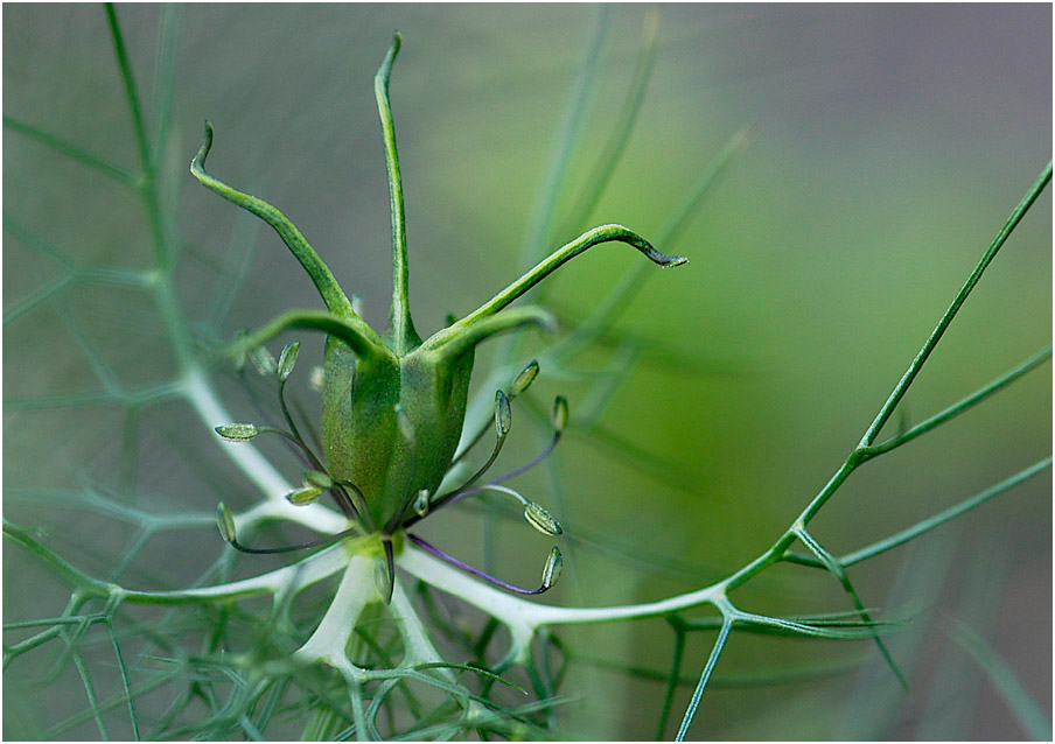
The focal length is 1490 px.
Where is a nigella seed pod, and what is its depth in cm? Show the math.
Position in the image: (396, 365)
Endpoints: (396, 39), (400, 524)
Size in pixels = √((400 - 396)² + (524 - 39)²) = 485 px
Real size ≈ 2.7 cm
Depth = focal length · real size / size in pixels = 1490 · 2.7 / 485 = 8.3 cm
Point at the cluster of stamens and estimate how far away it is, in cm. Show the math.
Position in the image: (419, 499)
Endpoints: (216, 429), (559, 524)
Size in pixels = √((559 - 216)² + (524 - 429)²) = 356 px
Real size ≈ 2.1 cm
Depth = focal length · real size / size in pixels = 1490 · 2.1 / 356 = 8.8 cm
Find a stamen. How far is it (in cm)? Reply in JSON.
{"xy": [488, 577], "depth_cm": 8.7}
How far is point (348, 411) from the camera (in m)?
0.084
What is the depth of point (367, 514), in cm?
8.7
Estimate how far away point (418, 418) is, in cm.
8.3
